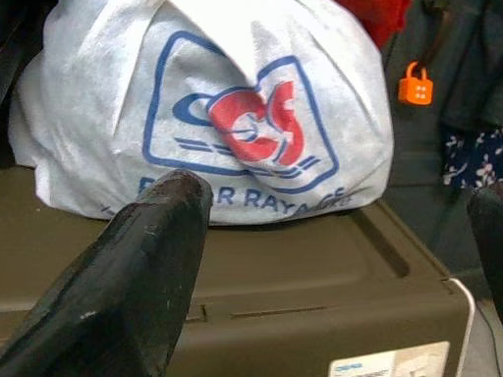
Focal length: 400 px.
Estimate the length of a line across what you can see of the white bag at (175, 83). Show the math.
Real span ≈ 31.5 cm
Endpoints: (18, 83), (384, 83)
Span in the image = 384 - 18 = 366 px
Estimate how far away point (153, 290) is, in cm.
6.7
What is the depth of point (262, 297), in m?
0.28
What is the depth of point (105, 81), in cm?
26.9
